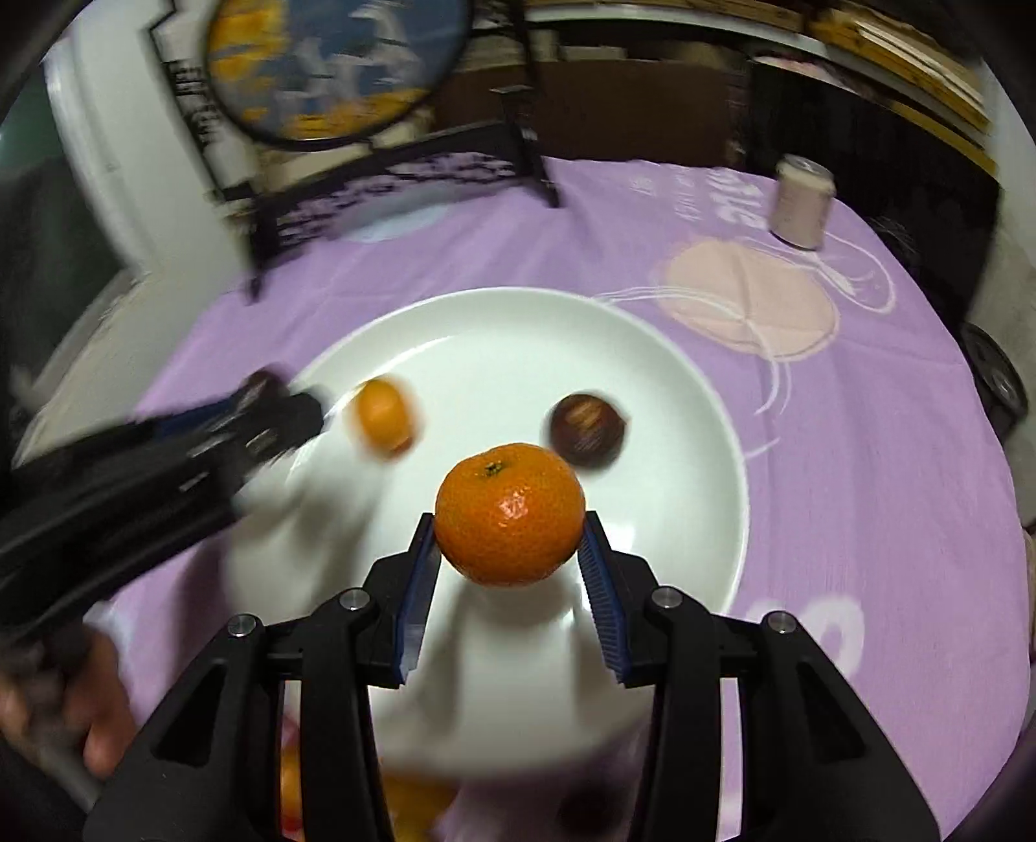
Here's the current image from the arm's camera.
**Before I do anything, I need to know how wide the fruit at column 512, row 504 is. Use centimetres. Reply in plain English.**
The breadth of the fruit at column 512, row 504 is about 4.1 cm.

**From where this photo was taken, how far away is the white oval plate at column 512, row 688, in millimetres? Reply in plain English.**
The range from the camera to the white oval plate at column 512, row 688 is 137 mm.

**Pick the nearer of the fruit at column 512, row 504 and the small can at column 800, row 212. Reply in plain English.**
Between the fruit at column 512, row 504 and the small can at column 800, row 212, the lens is nearest to the fruit.

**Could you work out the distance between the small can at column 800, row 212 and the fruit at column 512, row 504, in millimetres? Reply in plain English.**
From the small can at column 800, row 212 to the fruit at column 512, row 504 it is 397 mm.

